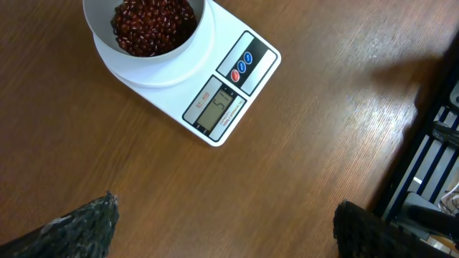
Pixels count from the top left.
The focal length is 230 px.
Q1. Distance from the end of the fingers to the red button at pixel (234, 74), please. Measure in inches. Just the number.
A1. 9.1

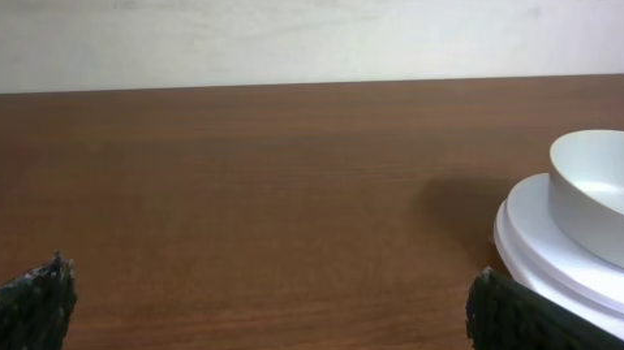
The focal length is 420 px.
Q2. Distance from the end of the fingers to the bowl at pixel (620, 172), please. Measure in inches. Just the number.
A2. 13.9

